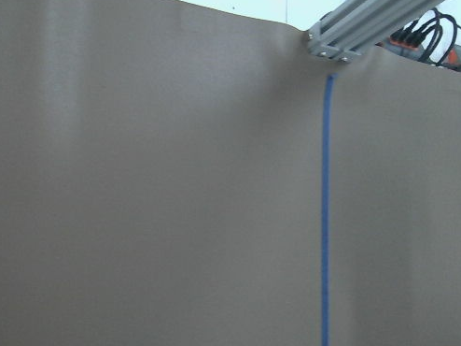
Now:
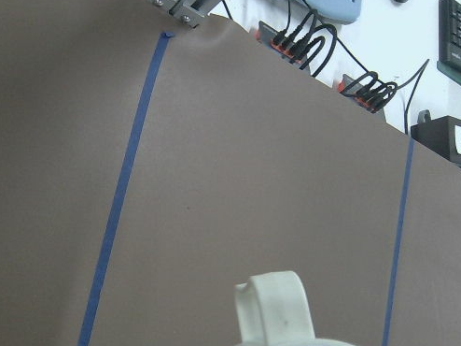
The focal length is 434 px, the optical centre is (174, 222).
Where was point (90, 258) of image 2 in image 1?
[316, 266]
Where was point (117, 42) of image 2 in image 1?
[298, 94]
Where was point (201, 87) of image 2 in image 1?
[363, 110]
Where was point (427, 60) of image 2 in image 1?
out of view
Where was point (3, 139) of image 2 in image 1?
[244, 194]
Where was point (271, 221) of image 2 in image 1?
[435, 204]
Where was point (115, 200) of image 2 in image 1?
[322, 219]
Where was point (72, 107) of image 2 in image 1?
[280, 156]
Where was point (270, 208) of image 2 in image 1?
[432, 194]
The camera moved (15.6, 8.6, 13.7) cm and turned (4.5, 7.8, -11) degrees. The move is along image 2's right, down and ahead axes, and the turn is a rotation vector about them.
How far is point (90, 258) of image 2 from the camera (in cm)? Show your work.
In image 1: (316, 266)
Lens distortion: small
With the camera's turn undone = (316, 266) rotated by (-4.5, -7.8, 11) degrees = (241, 319)
Disparity in x = 241 − 90 = 151 px
Pixels from centre = 241 − 174 = 67 px
Depth = (focal length × move right − pixels from centre × move ahead) / disparity = (434 × 15.6 − 67 × 13.7) / 151 = (6770.4 − 917.9) / 151 = 5852.5 / 151 = 38.8 cm
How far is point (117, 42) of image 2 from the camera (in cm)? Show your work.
In image 1: (298, 94)
Lens distortion: small
With the camera's turn undone = (298, 94) rotated by (-4.5, -7.8, 11) degrees = (253, 153)
Disparity in x = 253 − 117 = 136 px
Pixels from centre = 253 − 174 = 79 px
Depth = (focal length × move right − pixels from centre × move ahead) / disparity = (434 × 15.6 − 79 × 13.7) / 136 = (6770.4 − 1082.3) / 136 = 5688.1 / 136 = 41.8 cm
